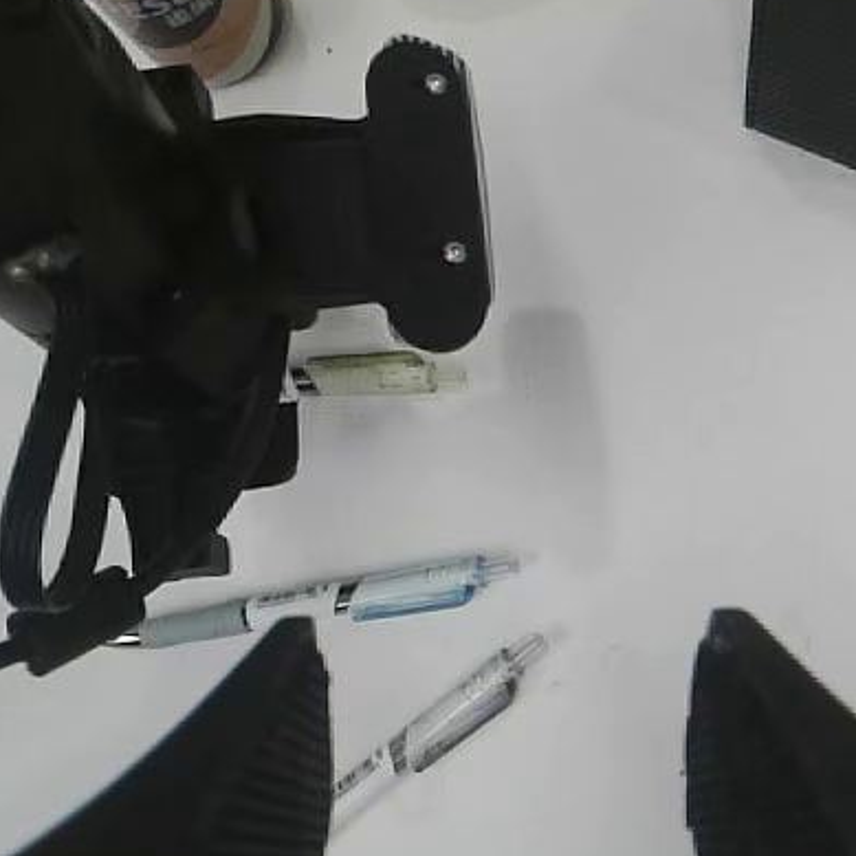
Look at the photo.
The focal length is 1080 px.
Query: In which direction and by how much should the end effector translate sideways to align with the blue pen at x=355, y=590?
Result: left 47 mm
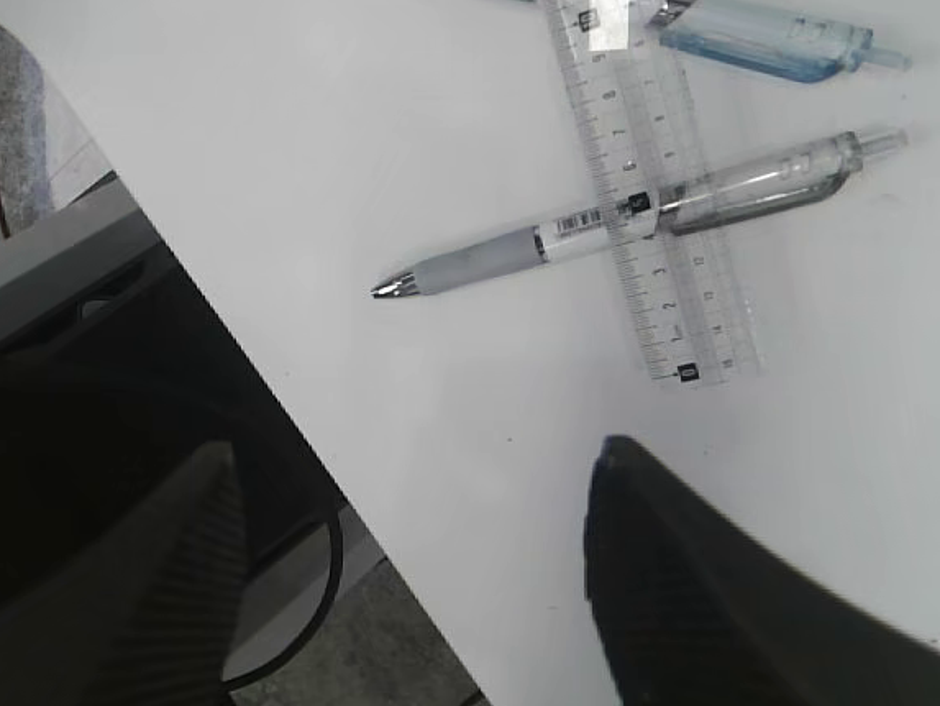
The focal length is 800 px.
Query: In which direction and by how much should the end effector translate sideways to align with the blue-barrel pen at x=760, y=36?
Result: right 91 mm
